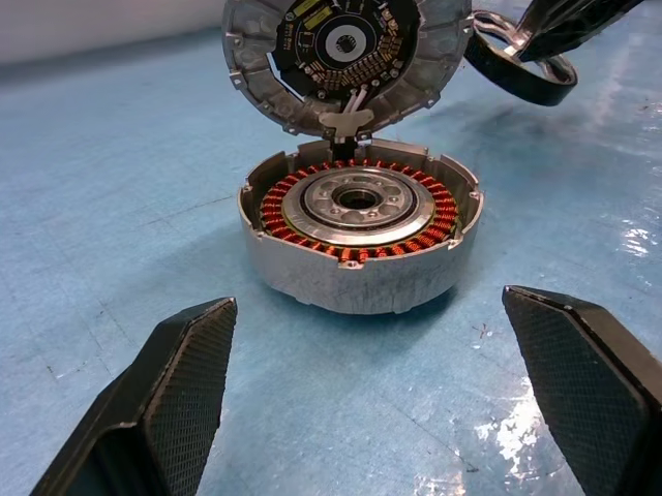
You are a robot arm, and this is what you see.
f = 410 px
The depth at the point at <48, 405> is 5 inches.
distance from the point at <3, 262> to the point at <531, 252> is roughly 9 inches
The range from the camera to the point at <531, 252> is 7 inches.
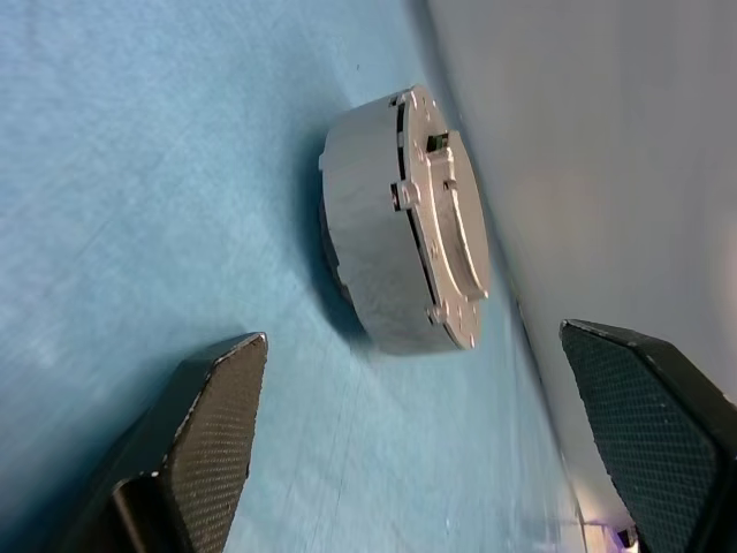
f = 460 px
The depth at the point at <590, 410> is 4 inches.
distance from the point at <30, 274> to the point at <677, 449> is roughly 4 inches
The range from the camera to the point at <677, 449> is 3 inches.
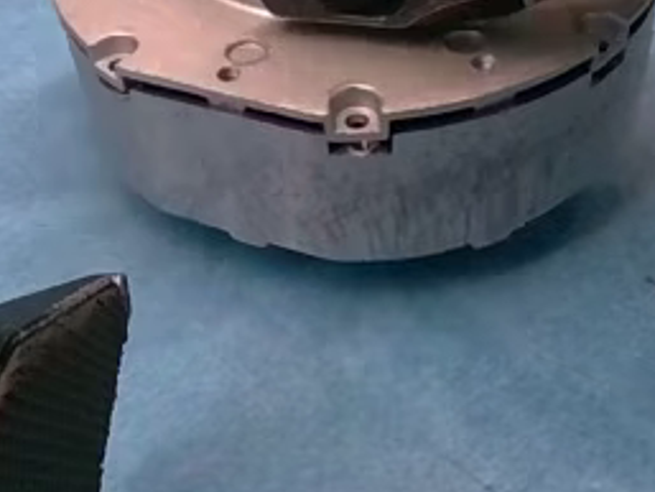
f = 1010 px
The depth at the point at <194, 6> is 5 inches.
distance from the point at <281, 146> to the point at <115, 24> is roughly 1 inch
The range from the camera to the point at <363, 14> is 5 inches.
